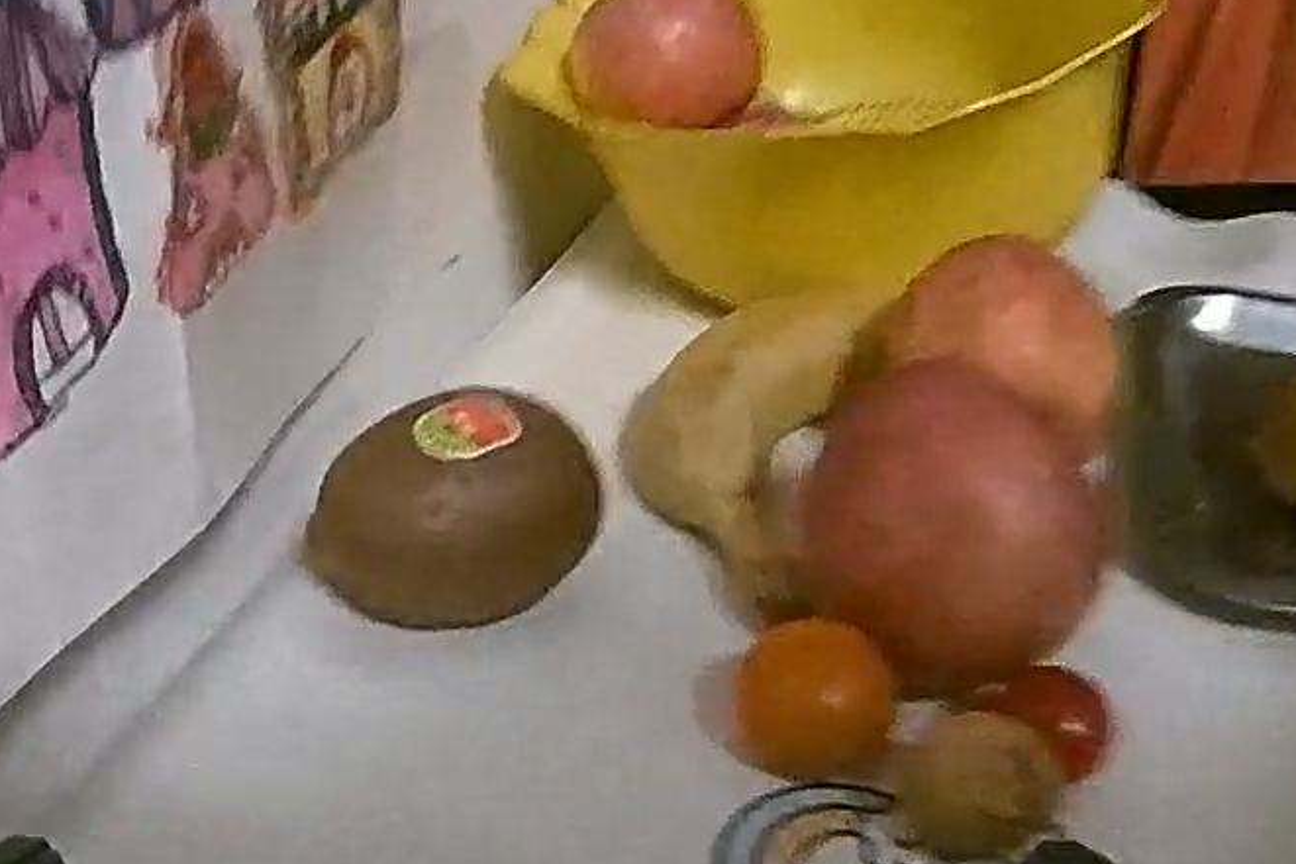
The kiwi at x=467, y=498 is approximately 6.0 cm in width.
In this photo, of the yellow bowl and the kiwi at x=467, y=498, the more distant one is the yellow bowl.
